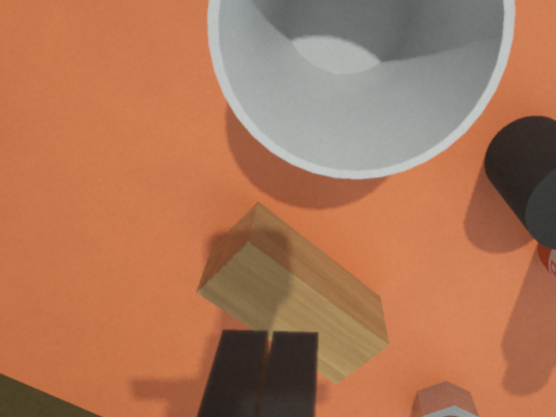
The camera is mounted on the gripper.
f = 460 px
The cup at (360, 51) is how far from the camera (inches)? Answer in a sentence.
From the lens, the cup at (360, 51) is about 8.3in away.
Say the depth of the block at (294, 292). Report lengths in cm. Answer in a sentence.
The distance between the lens and the block at (294, 292) is 23.4cm.
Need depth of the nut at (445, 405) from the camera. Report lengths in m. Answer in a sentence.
From where the picture was taken, the nut at (445, 405) is about 0.302m away.
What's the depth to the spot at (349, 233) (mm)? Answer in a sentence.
The spot at (349, 233) sits 264mm from the camera.
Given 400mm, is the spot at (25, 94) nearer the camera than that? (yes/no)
yes
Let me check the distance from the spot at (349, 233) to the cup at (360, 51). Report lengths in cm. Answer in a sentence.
Measured in 3D, the distance from the spot at (349, 233) to the cup at (360, 51) is 10.3cm.
